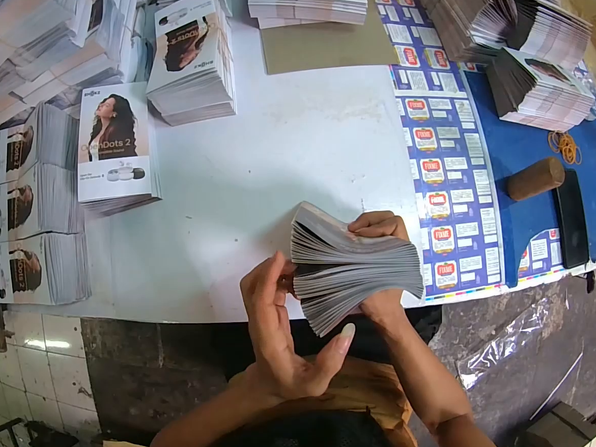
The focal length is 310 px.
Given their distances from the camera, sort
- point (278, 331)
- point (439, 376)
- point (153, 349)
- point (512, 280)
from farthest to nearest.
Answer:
point (153, 349) → point (512, 280) → point (439, 376) → point (278, 331)

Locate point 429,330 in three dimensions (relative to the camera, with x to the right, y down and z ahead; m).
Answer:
(0.268, 0.208, 0.561)

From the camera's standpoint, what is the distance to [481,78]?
1.398 feet

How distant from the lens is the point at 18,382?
42.85 inches

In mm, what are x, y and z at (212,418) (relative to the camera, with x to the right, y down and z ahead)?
(-95, 229, 304)

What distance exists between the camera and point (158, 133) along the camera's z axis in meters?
0.42

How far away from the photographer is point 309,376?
23.5 cm

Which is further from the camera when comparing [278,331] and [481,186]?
[481,186]

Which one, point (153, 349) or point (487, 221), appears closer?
point (487, 221)

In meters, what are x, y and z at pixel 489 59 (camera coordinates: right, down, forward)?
(0.330, -0.274, 0.398)

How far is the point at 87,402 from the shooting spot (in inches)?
43.04

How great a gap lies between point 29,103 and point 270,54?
0.39 m

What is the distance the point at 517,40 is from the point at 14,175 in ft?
2.81

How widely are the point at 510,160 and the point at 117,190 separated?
22.53 inches

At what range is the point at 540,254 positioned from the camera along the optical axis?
391mm

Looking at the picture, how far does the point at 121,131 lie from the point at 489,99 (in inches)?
22.36

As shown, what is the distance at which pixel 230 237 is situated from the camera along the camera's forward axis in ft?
1.32

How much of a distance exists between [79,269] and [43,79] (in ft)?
0.95

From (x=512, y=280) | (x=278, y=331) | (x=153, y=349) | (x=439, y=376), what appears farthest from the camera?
(x=153, y=349)

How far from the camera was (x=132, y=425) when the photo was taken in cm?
107.4

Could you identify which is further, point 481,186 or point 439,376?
point 481,186

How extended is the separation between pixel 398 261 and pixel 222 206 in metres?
0.26

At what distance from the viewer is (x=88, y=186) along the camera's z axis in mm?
321
